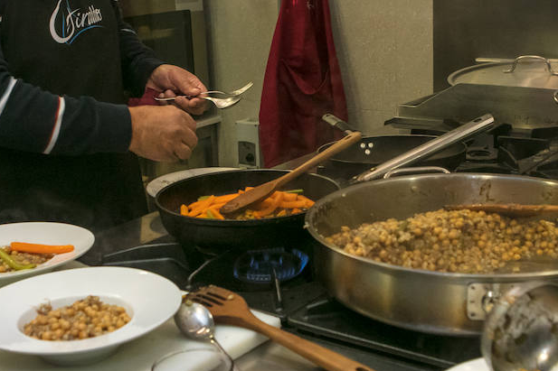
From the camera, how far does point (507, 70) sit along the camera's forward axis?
8.94 ft

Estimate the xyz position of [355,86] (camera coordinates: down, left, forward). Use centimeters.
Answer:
(-48, -37, 383)

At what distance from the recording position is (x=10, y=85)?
1691 mm

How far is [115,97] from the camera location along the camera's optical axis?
6.97 feet

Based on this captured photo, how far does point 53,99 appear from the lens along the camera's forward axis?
171cm

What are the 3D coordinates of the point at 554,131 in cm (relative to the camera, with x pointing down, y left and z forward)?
(-16, -80, 235)

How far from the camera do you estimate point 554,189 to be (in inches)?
55.2

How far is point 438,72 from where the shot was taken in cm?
348

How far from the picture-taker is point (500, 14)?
323cm

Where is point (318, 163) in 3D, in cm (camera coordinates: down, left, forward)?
(-4, -8, 163)

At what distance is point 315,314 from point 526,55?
2.11 meters

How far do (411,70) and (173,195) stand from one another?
227 cm

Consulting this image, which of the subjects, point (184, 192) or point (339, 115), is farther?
point (339, 115)

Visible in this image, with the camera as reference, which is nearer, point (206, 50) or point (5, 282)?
point (5, 282)

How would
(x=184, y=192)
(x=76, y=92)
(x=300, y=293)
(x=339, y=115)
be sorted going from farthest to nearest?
1. (x=339, y=115)
2. (x=76, y=92)
3. (x=184, y=192)
4. (x=300, y=293)

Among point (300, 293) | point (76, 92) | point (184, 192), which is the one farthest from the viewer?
point (76, 92)

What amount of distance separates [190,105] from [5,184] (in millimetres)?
488

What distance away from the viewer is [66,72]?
6.47 feet

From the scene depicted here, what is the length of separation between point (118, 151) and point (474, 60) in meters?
2.01

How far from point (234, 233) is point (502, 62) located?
72.7 inches

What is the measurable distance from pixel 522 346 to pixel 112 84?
4.81ft

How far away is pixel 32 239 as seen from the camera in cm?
149

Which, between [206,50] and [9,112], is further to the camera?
[206,50]
